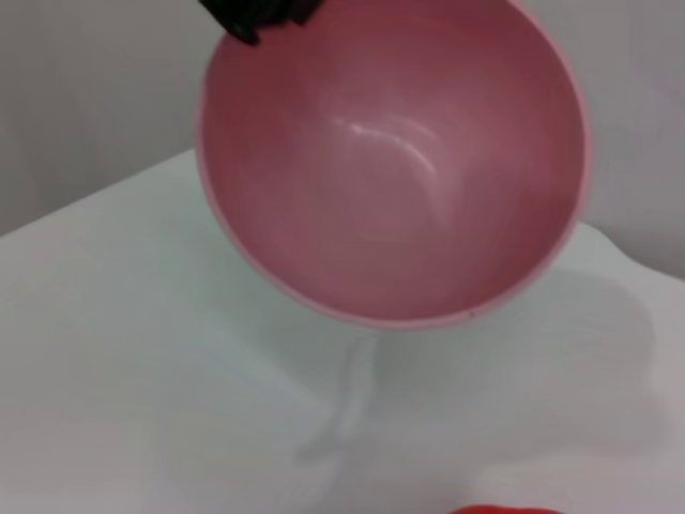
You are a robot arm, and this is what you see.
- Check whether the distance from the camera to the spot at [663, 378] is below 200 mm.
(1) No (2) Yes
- 1
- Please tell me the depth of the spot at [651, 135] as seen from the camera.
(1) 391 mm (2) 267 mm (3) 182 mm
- 1
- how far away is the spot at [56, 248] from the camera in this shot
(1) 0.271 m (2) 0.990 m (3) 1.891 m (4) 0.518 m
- 4
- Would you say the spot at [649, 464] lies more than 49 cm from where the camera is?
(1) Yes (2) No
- 2
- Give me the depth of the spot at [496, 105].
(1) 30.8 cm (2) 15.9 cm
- 1
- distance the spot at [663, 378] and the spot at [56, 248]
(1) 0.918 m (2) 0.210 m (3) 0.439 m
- 3
